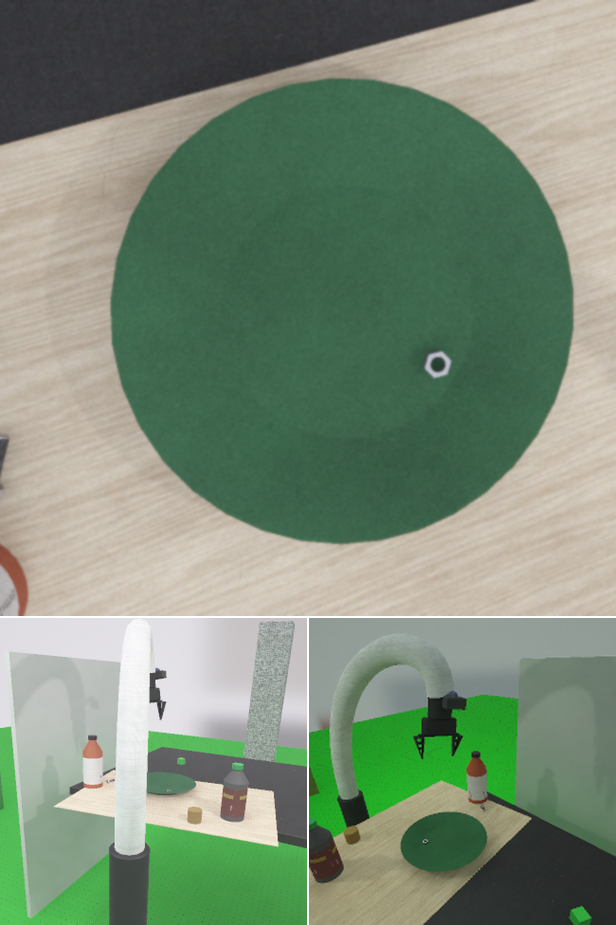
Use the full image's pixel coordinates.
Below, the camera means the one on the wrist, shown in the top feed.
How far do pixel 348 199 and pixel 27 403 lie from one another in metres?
0.193

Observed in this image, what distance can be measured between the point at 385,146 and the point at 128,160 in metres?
0.131

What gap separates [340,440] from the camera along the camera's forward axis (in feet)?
1.219

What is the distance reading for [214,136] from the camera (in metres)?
0.340

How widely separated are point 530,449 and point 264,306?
0.566 feet

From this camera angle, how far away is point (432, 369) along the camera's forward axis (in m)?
0.373

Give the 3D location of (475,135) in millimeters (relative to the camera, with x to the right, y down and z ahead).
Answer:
(87, -90, 349)

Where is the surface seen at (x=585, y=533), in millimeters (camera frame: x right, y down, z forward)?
(164, 133, 390)

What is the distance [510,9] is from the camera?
14.50 inches

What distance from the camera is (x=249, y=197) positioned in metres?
0.357

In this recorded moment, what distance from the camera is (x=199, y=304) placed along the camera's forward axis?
0.359m

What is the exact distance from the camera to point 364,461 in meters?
0.369

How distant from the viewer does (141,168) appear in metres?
0.360

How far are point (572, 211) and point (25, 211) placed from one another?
289 millimetres
